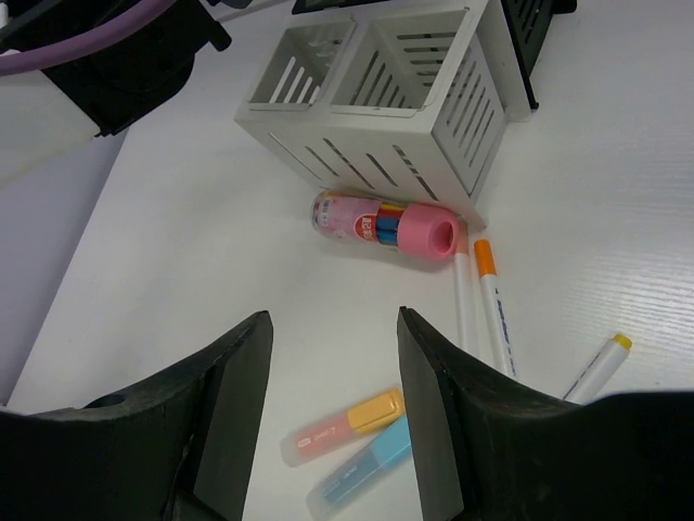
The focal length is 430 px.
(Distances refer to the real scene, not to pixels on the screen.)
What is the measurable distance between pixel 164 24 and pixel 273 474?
0.342 meters

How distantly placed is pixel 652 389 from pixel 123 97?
33.3cm

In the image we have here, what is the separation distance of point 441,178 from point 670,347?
0.566ft

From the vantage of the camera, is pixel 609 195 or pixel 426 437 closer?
pixel 426 437

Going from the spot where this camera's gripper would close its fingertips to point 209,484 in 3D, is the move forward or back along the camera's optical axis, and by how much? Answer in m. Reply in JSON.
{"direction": "back", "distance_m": 0.067}

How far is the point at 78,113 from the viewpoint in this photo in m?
0.203

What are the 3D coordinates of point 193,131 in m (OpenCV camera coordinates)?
(-0.234, -0.198, 0.641)

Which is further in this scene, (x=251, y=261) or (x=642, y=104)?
(x=251, y=261)

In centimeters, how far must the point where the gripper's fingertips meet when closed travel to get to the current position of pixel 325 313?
25.1

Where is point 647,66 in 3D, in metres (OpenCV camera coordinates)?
(0.224, -0.148, 0.318)

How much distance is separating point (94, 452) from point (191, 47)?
8.07 inches

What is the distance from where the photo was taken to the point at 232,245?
50.3 centimetres

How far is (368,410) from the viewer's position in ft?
1.082

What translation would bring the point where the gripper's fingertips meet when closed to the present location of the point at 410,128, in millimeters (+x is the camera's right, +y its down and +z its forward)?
(41, -97, 99)

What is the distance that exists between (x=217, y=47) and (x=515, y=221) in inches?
9.47

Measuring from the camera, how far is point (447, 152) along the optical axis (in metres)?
0.264

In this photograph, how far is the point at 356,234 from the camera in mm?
368

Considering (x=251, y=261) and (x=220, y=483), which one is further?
(x=251, y=261)

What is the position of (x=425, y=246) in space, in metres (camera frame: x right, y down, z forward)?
(0.058, -0.013, 0.328)

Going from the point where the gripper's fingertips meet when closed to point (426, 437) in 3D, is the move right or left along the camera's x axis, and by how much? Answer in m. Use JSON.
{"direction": "right", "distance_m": 0.022}

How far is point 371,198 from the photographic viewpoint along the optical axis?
1.240ft

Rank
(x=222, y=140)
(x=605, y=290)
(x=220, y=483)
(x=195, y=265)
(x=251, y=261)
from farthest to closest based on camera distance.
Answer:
(x=222, y=140)
(x=195, y=265)
(x=251, y=261)
(x=605, y=290)
(x=220, y=483)

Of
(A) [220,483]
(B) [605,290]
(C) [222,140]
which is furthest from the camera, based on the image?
(C) [222,140]

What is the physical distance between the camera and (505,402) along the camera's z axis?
2.75 inches

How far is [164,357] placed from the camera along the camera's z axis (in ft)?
1.638

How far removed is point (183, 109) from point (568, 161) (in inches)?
23.13

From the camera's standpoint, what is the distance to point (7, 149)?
0.665 feet
